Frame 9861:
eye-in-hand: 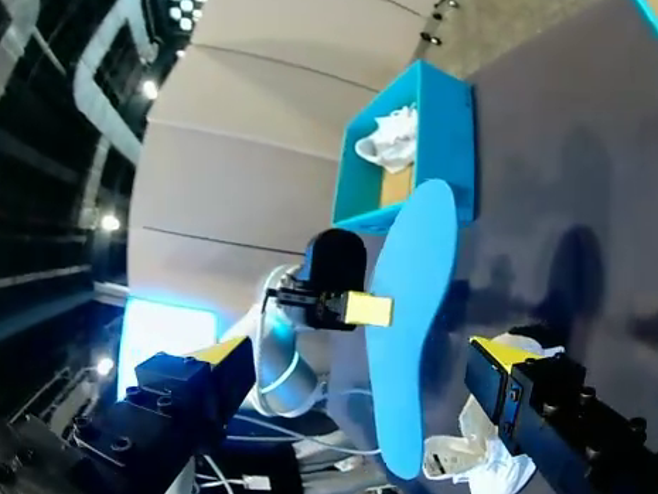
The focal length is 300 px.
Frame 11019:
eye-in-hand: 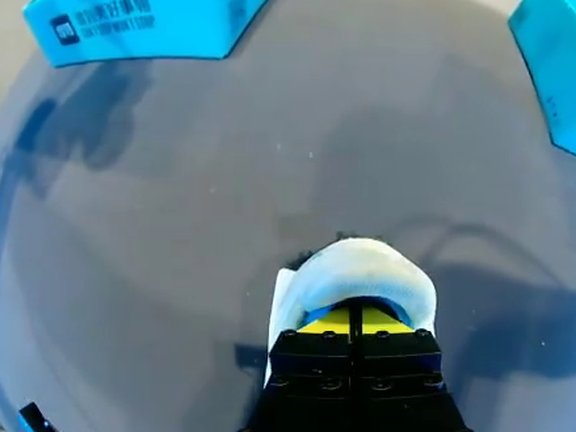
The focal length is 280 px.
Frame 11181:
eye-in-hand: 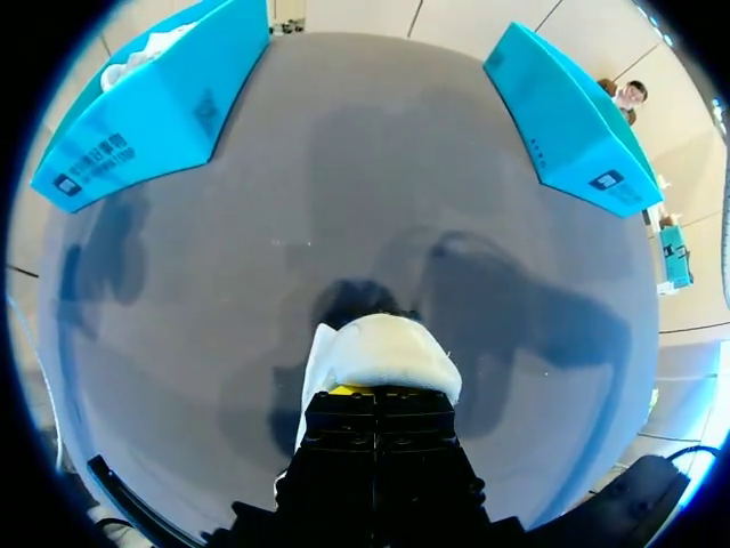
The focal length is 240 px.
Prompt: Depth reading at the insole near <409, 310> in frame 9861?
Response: 0.7 feet

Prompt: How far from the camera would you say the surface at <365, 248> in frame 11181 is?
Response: 0.6 feet

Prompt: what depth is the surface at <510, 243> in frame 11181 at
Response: 0.7 feet

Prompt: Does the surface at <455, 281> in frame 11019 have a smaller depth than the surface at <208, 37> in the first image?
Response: Yes

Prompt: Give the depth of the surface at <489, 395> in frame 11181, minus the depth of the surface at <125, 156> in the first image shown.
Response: -14.3 feet

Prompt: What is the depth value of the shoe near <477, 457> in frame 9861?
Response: 0.9 feet

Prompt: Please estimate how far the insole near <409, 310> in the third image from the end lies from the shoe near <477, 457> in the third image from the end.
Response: 0.9 feet

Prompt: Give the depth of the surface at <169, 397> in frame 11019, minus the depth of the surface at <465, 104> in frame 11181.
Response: -0.3 feet

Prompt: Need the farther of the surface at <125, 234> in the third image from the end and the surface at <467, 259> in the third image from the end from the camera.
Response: The surface at <125, 234> in the third image from the end

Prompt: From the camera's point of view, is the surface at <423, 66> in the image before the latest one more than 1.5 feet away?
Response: No

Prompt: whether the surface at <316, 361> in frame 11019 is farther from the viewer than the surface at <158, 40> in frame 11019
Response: No

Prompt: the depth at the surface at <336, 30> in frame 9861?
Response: 6.1 feet

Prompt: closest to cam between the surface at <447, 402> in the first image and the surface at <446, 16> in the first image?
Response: The surface at <447, 402> in the first image

